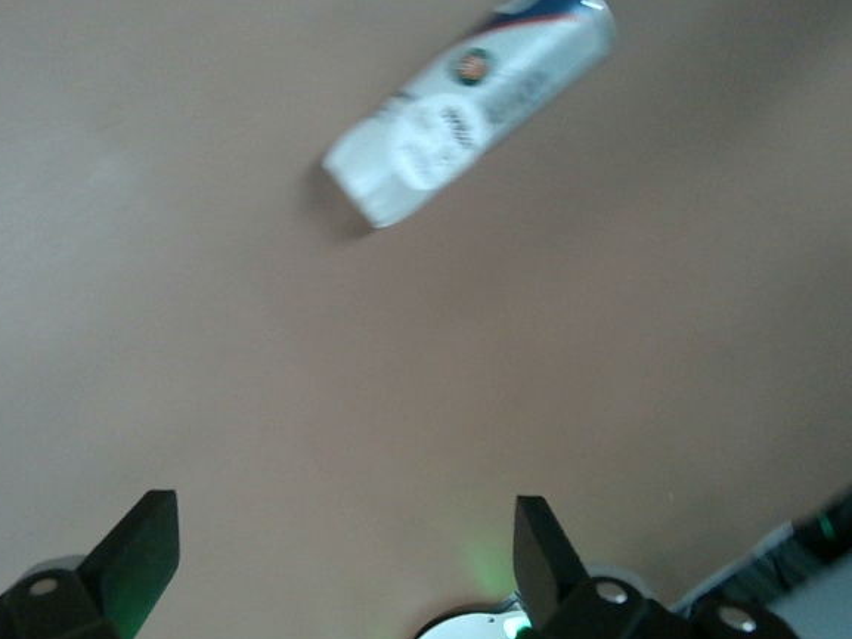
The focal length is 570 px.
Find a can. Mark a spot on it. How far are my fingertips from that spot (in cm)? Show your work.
Where the fingertips would meet: pixel (348, 528), depth ≈ 16.4 cm
Can: pixel (470, 99), depth ≈ 39.4 cm
Ahead = object depth - fingertip depth = 39.4 - 16.4 = 23.0 cm
Right of the fingertips ≈ 7.0 cm
Down from the fingertips ≈ -20.9 cm
Straight-line distance = sqrt(ahead^2 + right^2 + down^2) = sqrt(23.0^2 + 7.0^2 + (-20.9)^2) = 31.9 cm
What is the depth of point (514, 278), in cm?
53.3
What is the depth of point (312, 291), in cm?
49.5
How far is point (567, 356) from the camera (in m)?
0.577
